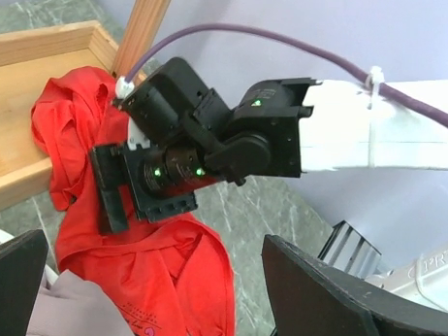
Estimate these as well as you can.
Only counting the approach direction, the garment near 164,271 is forward of the fingertip plane by 15.5 centimeters.
